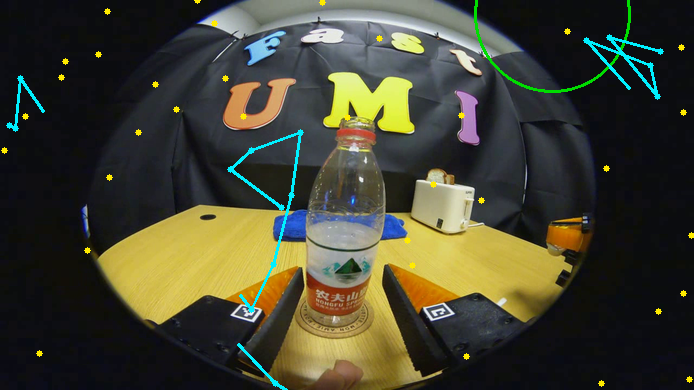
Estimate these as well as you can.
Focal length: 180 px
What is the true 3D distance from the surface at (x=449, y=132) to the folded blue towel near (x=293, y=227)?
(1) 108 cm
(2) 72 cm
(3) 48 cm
2
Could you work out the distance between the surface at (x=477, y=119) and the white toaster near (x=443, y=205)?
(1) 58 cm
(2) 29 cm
1
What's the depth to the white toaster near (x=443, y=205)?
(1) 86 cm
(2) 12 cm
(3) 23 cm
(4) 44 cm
4
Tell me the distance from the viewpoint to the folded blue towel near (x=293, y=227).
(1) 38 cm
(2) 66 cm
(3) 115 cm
1
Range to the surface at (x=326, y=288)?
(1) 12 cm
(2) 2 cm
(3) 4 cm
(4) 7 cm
1
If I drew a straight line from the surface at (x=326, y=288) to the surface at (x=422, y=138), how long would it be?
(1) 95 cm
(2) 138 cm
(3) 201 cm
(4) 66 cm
4
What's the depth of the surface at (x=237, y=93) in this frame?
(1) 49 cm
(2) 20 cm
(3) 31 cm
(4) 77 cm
1
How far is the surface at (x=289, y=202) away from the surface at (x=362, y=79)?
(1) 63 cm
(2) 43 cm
1
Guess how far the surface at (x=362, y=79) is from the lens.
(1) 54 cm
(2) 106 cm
1
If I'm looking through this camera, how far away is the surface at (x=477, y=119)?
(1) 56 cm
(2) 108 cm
1
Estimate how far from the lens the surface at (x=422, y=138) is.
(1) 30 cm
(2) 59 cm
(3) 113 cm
2
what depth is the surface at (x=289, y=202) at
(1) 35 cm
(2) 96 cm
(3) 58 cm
3
